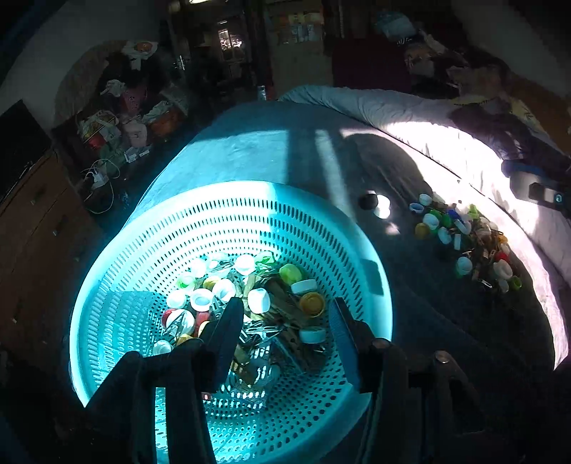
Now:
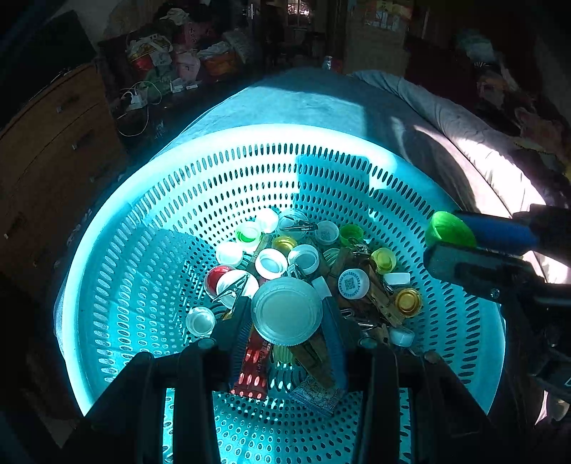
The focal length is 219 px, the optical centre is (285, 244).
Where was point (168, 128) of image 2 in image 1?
[131, 197]
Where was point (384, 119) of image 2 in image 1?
[309, 134]
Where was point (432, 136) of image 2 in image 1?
[360, 132]
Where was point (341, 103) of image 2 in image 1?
[267, 135]
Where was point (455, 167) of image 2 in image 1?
[386, 154]
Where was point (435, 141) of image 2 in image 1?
[363, 136]
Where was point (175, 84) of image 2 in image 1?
[129, 154]
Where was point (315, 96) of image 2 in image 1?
[243, 136]
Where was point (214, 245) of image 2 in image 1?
[166, 295]
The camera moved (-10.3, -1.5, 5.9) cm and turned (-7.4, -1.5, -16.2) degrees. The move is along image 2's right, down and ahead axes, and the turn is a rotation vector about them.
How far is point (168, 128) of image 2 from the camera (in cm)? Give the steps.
Match in image 1: (131, 197)
Lens distortion: too large to triangulate
Depth: about 90.5 cm
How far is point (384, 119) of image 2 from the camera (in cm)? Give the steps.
Match in image 1: (309, 134)
Lens distortion: too large to triangulate
Depth: about 53.9 cm
